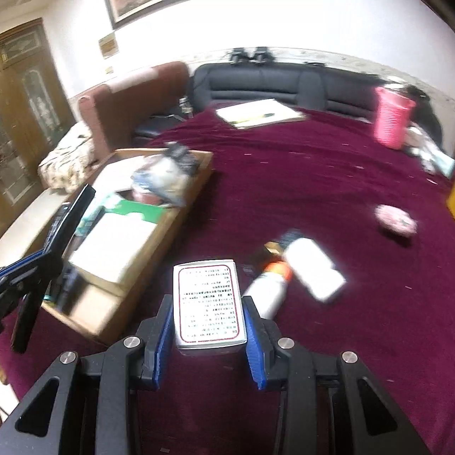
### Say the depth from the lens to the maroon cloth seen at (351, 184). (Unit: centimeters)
28.3 cm

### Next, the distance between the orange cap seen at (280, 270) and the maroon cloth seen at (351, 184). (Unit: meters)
0.221 m

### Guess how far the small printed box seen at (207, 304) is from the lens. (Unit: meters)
0.104 m

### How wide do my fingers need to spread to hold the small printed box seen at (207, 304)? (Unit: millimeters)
34 mm

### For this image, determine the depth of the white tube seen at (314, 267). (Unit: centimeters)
18.0 cm

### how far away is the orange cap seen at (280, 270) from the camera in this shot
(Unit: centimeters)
19.5 cm

